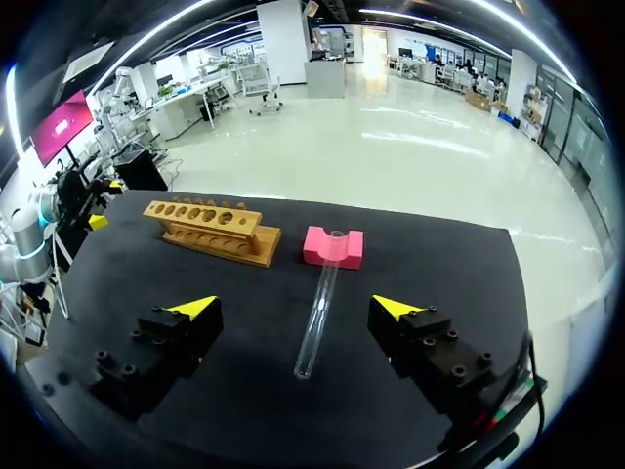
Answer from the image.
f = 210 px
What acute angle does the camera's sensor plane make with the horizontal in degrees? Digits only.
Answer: 37
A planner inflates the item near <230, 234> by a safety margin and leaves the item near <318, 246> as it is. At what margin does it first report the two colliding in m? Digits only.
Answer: 0.048
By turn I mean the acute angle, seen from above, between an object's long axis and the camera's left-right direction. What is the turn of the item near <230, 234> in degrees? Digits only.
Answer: 12
